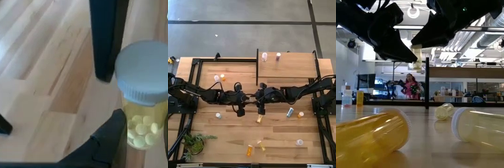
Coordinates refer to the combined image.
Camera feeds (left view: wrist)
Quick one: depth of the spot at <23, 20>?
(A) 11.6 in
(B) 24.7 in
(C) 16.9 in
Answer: (C)
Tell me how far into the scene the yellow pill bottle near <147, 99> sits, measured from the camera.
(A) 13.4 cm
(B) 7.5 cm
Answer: (B)
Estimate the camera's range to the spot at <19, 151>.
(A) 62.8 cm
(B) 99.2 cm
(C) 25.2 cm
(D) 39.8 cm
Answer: (C)
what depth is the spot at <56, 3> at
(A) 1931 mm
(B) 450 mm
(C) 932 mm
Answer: (B)
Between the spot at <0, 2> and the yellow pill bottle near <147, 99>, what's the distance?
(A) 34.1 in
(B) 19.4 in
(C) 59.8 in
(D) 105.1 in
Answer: (B)
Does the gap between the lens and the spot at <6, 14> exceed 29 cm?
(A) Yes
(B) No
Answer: (A)
